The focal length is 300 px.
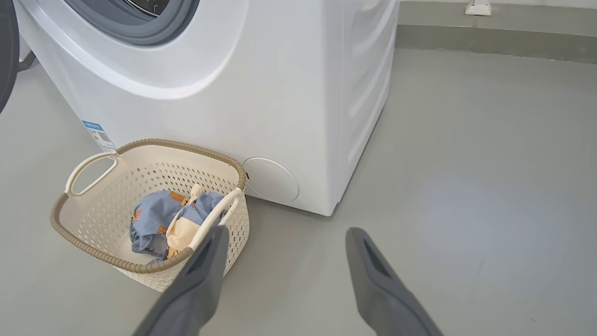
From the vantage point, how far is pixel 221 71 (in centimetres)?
38.4

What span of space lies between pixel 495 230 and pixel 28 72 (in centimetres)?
189.6

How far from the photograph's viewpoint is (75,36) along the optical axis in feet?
1.567

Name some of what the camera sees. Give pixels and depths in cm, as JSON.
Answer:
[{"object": "grey seal", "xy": [132, 29], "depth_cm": 42.1}]

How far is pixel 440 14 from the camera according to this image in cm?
99.3

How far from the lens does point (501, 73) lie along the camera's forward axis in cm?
83.1

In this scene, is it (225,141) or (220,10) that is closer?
(220,10)

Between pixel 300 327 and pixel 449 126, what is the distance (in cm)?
53.2

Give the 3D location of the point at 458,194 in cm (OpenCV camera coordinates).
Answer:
(27.7, 4.7, 53.9)

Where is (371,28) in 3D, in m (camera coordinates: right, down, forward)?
(0.106, -0.203, 0.457)

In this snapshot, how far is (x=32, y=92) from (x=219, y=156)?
47.03 inches

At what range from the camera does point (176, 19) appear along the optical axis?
37.7cm

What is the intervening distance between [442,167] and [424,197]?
9.2 centimetres

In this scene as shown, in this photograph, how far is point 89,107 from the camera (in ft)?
1.884

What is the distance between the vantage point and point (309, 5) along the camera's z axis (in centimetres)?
29.1

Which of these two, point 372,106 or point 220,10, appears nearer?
point 220,10

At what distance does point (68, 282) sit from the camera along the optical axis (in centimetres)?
47.5

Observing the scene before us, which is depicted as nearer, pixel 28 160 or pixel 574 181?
pixel 574 181
